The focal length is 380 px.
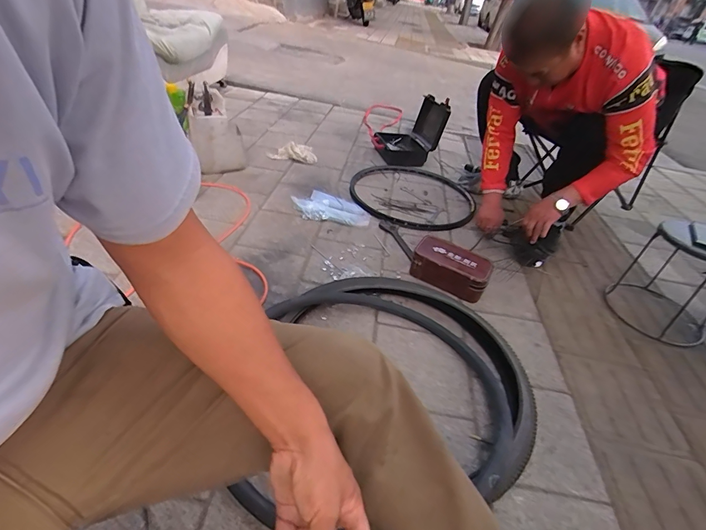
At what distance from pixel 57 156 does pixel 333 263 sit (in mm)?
1017

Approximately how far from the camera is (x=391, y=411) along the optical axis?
0.488 m

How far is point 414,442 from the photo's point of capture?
508 millimetres

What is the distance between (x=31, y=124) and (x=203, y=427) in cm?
33.3

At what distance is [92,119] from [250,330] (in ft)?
0.711

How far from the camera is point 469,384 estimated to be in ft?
2.998

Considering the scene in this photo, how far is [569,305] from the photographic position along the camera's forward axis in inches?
46.23

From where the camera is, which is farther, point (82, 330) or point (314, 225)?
point (314, 225)

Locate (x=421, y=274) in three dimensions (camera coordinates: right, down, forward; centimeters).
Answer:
(21.5, 3.0, 118.7)

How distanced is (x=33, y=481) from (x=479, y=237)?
1370 millimetres

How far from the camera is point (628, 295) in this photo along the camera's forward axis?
124.7 centimetres

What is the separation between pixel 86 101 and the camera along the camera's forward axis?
229 mm

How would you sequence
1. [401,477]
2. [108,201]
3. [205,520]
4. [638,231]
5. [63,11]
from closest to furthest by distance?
[63,11], [108,201], [401,477], [205,520], [638,231]

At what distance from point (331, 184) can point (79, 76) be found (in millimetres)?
1445

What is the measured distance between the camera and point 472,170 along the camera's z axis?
1911mm

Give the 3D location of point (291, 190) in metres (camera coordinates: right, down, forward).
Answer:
(-0.257, -0.312, 1.574)

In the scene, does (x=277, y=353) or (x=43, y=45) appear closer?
(x=43, y=45)

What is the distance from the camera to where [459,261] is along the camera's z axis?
115.0 cm

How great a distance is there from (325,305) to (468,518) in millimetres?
646

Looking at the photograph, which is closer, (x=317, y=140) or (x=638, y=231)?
(x=638, y=231)

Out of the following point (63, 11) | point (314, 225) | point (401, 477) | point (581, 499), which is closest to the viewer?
point (63, 11)

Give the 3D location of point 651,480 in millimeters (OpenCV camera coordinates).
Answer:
(602, 434, 764)

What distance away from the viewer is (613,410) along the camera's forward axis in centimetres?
89.0
